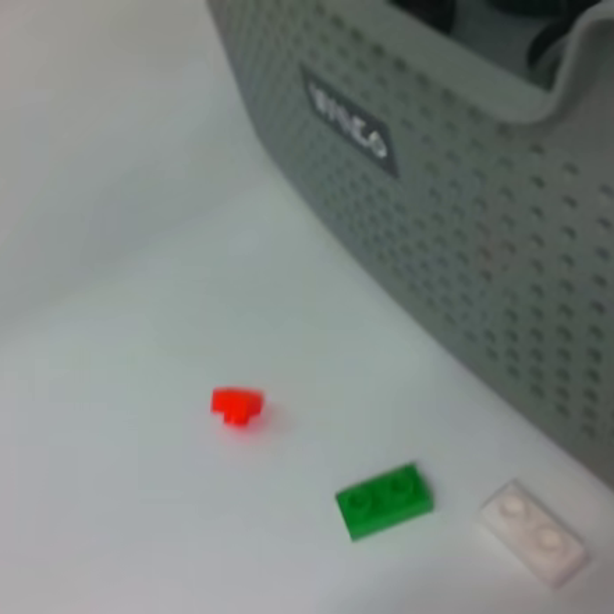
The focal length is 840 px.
How broad is the red block located at x=237, y=404?
0.6in
I want to know how far the red block located at x=237, y=404 is from the camera.
13.3in
So how long's the red block located at x=237, y=404?
0.8in
